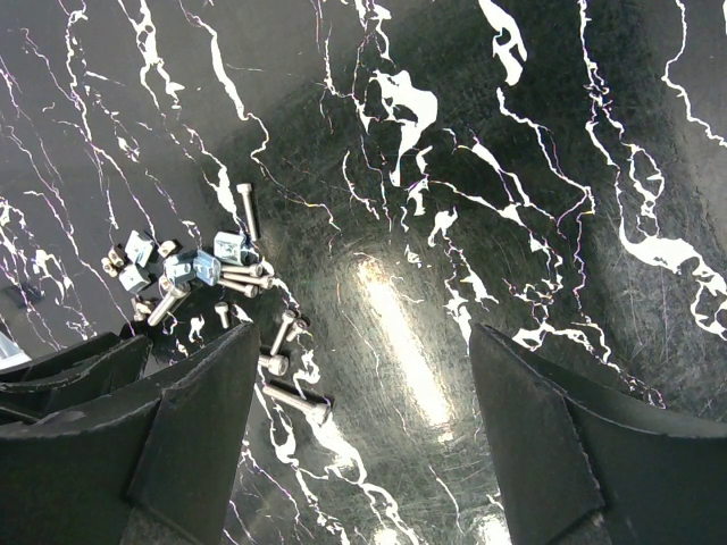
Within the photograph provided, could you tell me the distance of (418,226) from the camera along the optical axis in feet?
0.789

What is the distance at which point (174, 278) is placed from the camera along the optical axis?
0.935 feet

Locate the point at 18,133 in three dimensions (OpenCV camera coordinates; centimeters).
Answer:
(-25.7, -10.6, 32.3)

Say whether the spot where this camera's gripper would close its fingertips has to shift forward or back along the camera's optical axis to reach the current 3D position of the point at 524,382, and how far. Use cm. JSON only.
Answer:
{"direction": "back", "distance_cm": 5.0}

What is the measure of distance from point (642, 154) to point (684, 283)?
63 mm

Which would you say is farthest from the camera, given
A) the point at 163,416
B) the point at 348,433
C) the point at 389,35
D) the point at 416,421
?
the point at 348,433

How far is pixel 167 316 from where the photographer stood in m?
0.321

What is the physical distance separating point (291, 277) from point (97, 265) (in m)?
0.166

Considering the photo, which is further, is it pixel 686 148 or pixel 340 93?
pixel 340 93

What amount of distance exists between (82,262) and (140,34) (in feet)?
0.567

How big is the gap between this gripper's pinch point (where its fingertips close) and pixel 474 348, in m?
0.037

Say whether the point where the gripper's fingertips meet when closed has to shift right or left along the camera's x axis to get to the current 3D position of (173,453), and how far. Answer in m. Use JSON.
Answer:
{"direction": "left", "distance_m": 0.036}

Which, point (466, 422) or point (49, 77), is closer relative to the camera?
point (466, 422)

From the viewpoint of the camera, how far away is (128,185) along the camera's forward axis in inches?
11.86

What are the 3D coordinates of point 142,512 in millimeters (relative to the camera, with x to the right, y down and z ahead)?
(-38, 40, 74)

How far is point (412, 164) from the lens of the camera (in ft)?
0.763

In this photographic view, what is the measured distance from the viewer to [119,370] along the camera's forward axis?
0.297 metres

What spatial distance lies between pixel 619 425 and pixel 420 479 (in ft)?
0.803

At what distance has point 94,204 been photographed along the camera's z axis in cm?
31.6

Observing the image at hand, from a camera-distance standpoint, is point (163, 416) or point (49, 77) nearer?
point (163, 416)

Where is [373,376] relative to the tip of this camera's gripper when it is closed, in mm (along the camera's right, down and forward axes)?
(5, 42, 126)

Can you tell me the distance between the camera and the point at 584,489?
0.072 meters

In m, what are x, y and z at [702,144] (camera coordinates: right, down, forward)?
(0.143, -0.057, 0.188)

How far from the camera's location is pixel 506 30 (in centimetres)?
20.2

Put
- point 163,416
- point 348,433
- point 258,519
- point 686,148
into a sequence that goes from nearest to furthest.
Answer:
point 163,416 < point 686,148 < point 348,433 < point 258,519

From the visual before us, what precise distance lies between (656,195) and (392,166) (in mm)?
125

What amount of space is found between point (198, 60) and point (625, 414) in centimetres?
27.7
